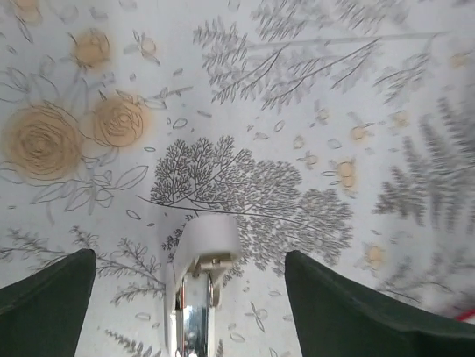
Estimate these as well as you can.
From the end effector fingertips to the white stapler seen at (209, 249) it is 2.4 centimetres.
